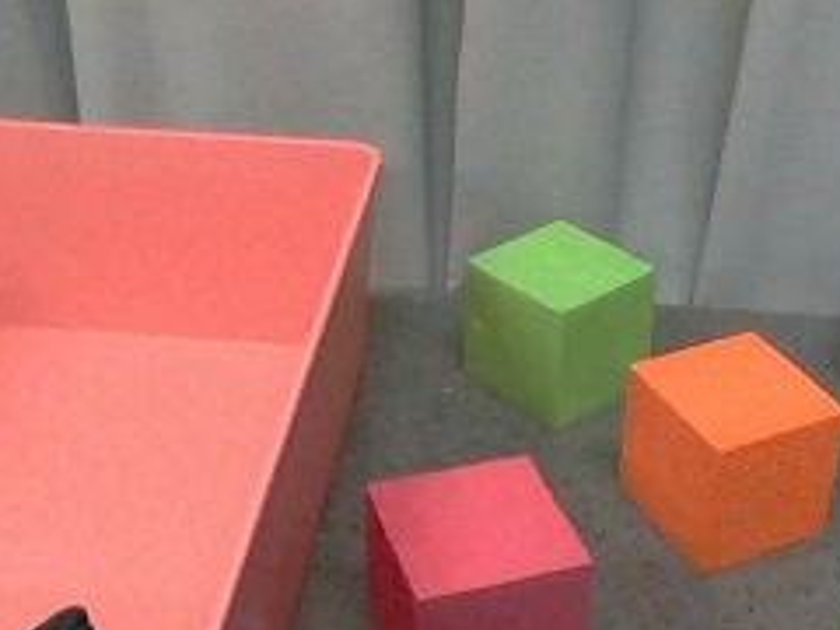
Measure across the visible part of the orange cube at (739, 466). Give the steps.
Physical size ~ 8.3 cm
Edges: (700, 348), (768, 551)
Size in the image = sqrt((768 - 700)**2 + (551 - 348)**2) = 214 px
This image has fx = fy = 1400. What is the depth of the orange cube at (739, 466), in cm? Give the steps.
Distance = focal length * physical size / size in the image = 1400 * 8.3 / 214 = 54.3 cm
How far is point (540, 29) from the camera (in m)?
0.629
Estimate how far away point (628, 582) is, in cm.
53.3
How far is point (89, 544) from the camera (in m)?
0.532
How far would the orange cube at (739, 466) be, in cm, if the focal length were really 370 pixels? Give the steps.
Distance = focal length * physical size / size in the image = 370 * 8.3 / 214 = 14.4 cm
